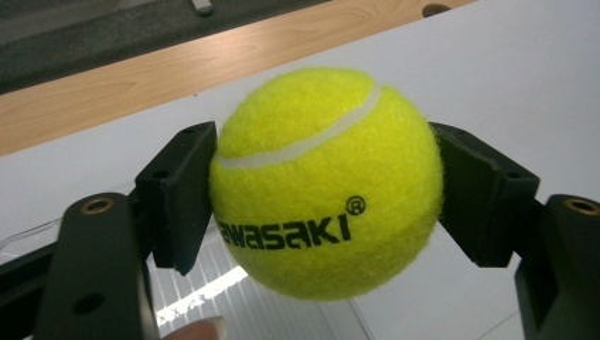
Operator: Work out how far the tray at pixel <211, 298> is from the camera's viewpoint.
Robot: 8.5 inches
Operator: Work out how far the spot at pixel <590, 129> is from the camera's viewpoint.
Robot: 12.5 inches
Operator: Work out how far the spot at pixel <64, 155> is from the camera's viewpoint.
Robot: 10.5 inches
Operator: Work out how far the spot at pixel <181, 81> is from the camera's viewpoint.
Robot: 13.4 inches
